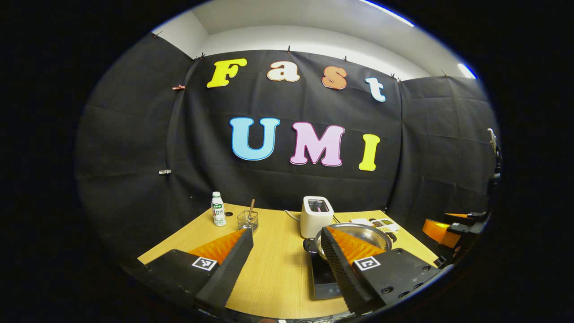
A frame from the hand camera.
(1) Depth to the point at x=377, y=188, please. (Unit: inches) Round it. Digits only.
Solution: 39
(2) Camera-to-point at x=228, y=178 range? (Unit: inches) Round it. Digits only.
Solution: 38
(3) depth of the point at x=328, y=124
(Unit: inches) Round it. Digits only.
Solution: 36
(4) Depth to the point at x=255, y=181, please. (Unit: inches) Round it. Digits only.
Solution: 38
(5) Is the point at x=330, y=246 further back in the scene than the point at x=183, y=93?
Solution: No
(6) From the camera, how far is the point at x=370, y=186? (Unit: inches) Round it. Digits only.
Solution: 39
